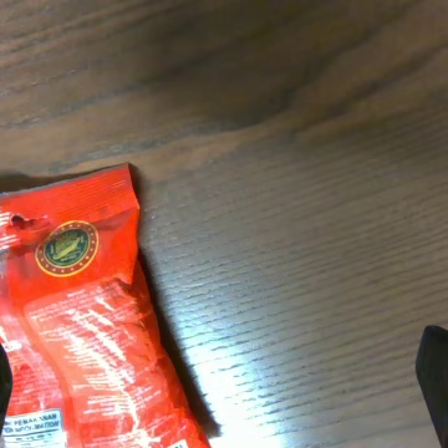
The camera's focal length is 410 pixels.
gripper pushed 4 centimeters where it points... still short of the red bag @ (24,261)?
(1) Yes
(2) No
1

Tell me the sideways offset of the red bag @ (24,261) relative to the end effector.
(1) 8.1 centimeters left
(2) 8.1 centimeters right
1

